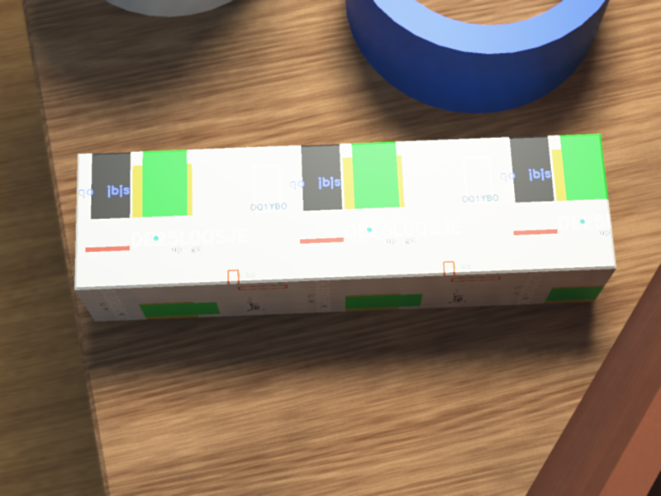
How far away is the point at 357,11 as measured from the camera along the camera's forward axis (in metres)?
0.47

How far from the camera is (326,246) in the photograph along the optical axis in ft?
1.39

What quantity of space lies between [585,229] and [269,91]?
0.13 meters

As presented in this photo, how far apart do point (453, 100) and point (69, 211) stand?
144 mm

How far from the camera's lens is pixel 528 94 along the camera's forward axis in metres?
0.47

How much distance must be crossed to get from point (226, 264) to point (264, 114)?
8.1 centimetres

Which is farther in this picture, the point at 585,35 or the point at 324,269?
the point at 585,35

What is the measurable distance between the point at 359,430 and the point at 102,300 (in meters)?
0.10

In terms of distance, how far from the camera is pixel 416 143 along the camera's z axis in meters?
0.43

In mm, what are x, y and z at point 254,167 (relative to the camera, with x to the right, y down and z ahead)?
(-25, -27, 432)

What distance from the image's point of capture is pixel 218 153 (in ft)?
1.42

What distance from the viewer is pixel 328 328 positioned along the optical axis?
1.492 ft

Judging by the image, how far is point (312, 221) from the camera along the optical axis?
0.43 meters

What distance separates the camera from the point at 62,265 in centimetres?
126.1

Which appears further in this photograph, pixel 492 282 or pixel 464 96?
pixel 464 96

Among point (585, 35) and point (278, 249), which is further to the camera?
point (585, 35)

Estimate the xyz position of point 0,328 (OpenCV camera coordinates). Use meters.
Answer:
(-0.314, 0.077, 1.241)

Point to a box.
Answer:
[342,227]
